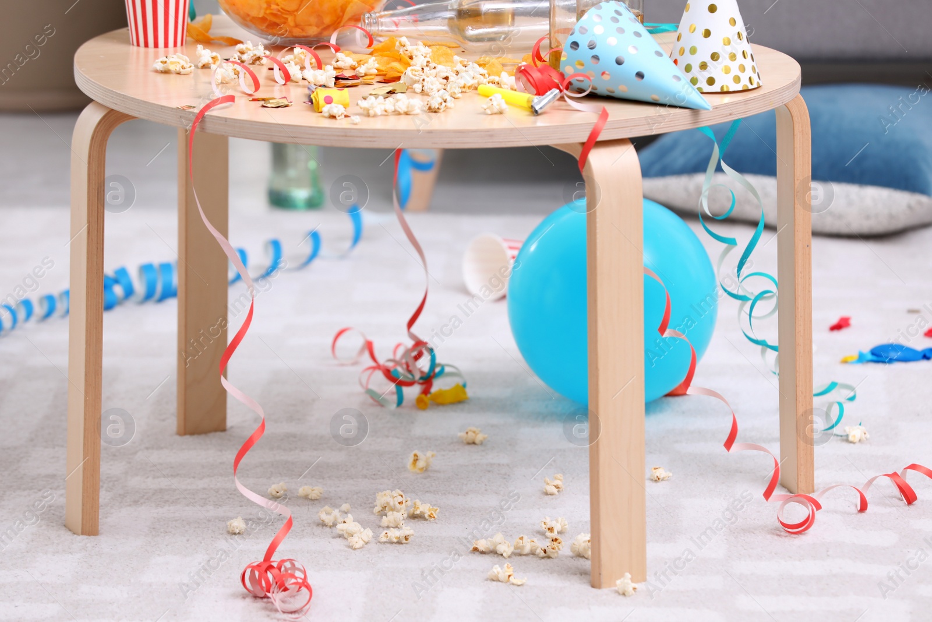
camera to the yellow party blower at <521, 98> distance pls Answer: 1.381 m.
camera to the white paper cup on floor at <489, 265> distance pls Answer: 2.137 m.
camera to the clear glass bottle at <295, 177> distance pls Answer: 2.591 m.
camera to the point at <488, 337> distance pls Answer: 1.997 m.
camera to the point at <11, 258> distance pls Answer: 2.226 m.
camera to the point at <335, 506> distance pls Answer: 1.577 m.
